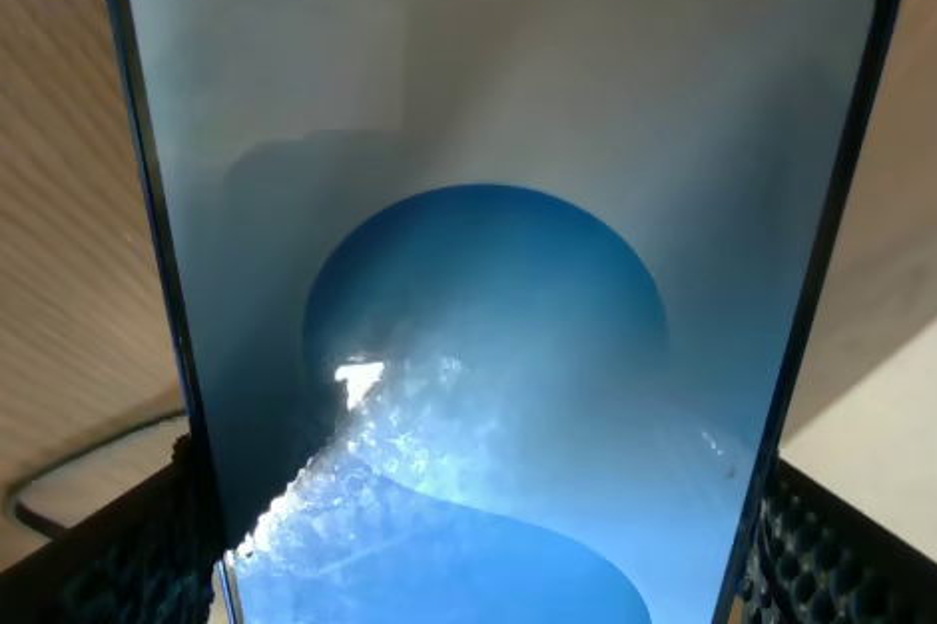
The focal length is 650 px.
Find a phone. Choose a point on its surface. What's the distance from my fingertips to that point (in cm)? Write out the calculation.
Where the fingertips would meet: pixel (477, 495), depth ~ 9.5 cm
Phone: pixel (503, 116), depth ~ 6.9 cm
Ahead = object depth - fingertip depth = 6.9 - 9.5 = -2.6 cm
Right of the fingertips ~ 0.3 cm
Down from the fingertips ~ -5.0 cm
Distance = sqrt(ahead**2 + right**2 + down**2) = sqrt((-2.6)**2 + 0.3**2 + (-5.0)**2) = 5.6 cm
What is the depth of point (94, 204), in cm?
13.3
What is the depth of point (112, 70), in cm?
11.0
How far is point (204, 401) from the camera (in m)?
0.083
